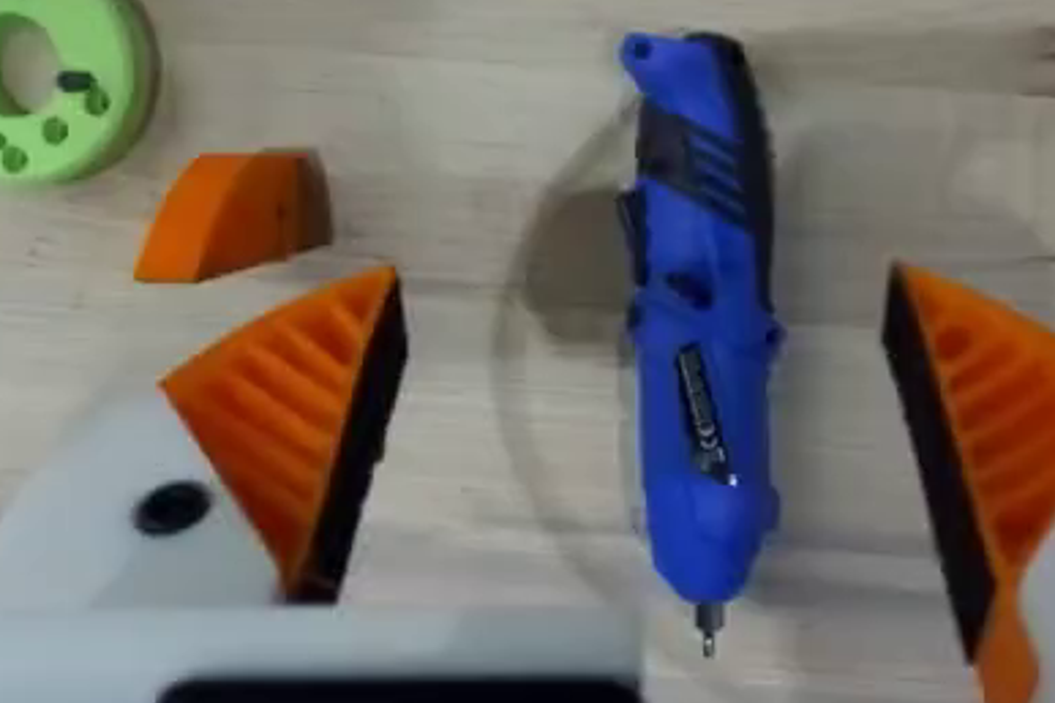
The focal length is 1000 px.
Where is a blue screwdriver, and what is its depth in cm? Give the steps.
Position in the image: (696, 205)
Opposite edges: (688, 36), (719, 627)
Size in the image = sqrt((719 - 688)^2 + (627 - 36)^2) = 592 px
Physical size ≈ 21.3 cm
Depth = focal length * physical size / size in the image = 1000 * 21.3 / 592 = 36.0 cm
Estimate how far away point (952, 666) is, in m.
0.39
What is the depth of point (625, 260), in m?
0.38
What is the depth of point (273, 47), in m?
0.38
